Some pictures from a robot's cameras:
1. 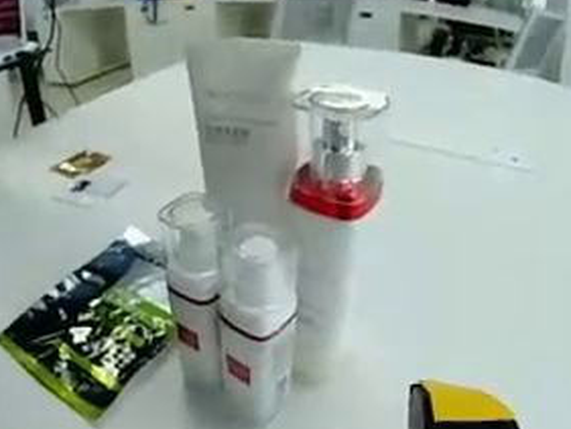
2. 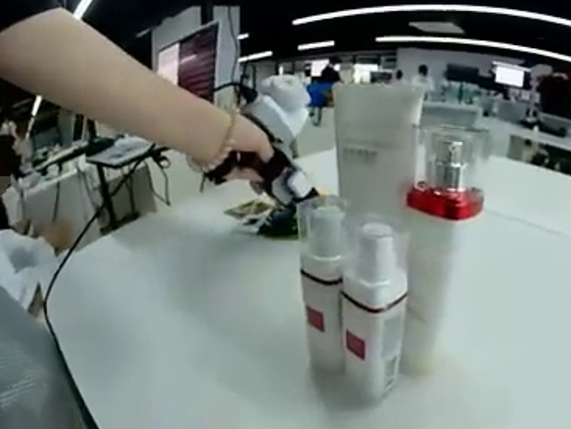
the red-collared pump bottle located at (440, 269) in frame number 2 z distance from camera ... 16.5 centimetres
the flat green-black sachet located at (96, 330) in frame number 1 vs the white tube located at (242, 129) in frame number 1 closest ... The white tube
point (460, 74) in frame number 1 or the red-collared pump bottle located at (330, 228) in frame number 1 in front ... The red-collared pump bottle located at (330, 228) in frame number 1
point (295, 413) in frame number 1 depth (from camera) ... 23.2 centimetres
